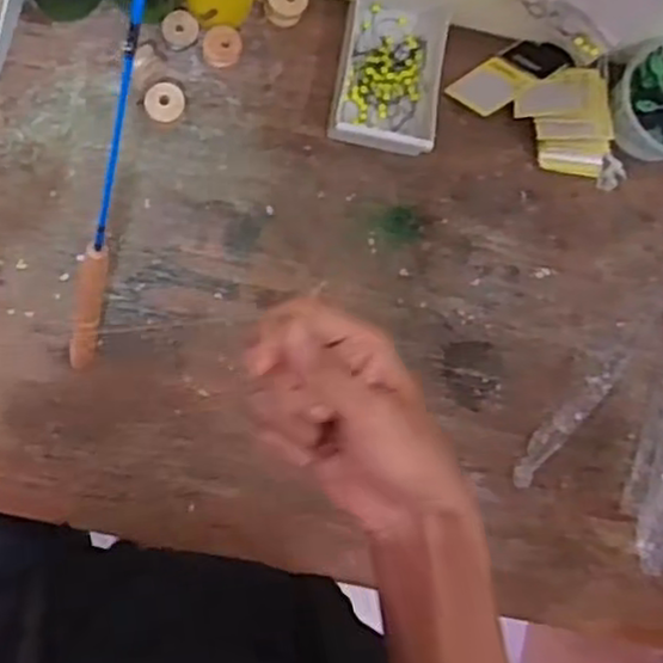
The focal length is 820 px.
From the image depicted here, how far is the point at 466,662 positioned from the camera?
0.419 metres

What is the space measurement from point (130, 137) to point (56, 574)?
0.356 metres

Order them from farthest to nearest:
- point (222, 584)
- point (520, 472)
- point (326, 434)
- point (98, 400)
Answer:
point (520, 472)
point (98, 400)
point (222, 584)
point (326, 434)

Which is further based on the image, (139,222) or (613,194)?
(613,194)

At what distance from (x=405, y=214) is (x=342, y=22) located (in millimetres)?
185

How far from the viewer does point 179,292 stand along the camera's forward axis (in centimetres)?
67.5

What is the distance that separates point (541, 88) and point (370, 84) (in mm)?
141

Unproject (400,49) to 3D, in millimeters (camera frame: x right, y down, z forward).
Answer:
(56, -249, 746)

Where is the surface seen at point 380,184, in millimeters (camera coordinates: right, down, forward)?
(38, -131, 749)

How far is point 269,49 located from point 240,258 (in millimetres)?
187

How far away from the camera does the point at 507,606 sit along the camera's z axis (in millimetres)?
734

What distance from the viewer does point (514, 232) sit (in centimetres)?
74.0

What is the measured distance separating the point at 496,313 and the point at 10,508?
0.437 m

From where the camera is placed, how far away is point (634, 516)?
0.740m

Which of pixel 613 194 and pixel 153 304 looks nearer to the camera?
pixel 153 304

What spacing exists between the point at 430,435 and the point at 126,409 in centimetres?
33.7

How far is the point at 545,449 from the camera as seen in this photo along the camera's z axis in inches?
28.69

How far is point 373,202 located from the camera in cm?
73.1

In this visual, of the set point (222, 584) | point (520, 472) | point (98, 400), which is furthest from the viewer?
point (520, 472)

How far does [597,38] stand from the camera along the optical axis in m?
0.654

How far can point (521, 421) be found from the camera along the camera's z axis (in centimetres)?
73.2

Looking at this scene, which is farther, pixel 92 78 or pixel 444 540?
pixel 92 78

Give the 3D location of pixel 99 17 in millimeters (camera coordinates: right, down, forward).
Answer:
(-200, -271, 677)
